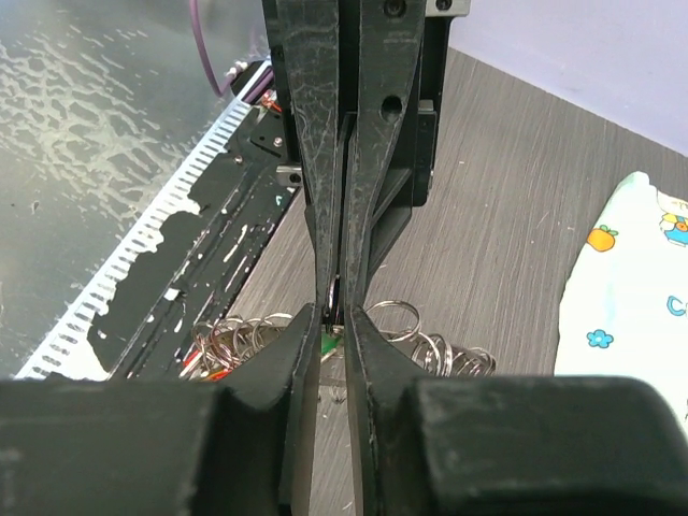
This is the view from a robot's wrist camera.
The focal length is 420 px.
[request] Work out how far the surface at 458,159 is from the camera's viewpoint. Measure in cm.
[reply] 56.5 cm
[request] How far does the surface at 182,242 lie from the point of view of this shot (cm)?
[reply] 43.8 cm
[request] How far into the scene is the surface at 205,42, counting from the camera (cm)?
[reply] 56.9 cm
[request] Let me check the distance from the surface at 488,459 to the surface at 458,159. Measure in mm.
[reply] 575 mm
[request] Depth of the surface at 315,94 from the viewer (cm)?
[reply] 15.6 cm
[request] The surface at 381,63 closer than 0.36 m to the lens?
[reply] yes
